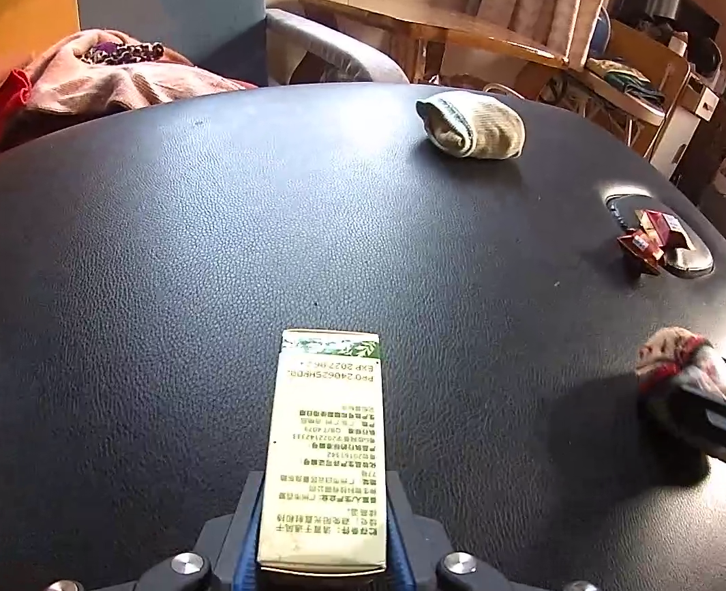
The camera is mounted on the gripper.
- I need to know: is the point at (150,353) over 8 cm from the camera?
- Yes.
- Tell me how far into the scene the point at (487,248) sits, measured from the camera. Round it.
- 23 cm.
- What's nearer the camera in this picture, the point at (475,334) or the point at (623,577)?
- The point at (623,577).
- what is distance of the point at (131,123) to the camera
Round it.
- 29 cm.
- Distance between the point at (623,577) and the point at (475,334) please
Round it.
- 12 cm.
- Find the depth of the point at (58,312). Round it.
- 15 cm.
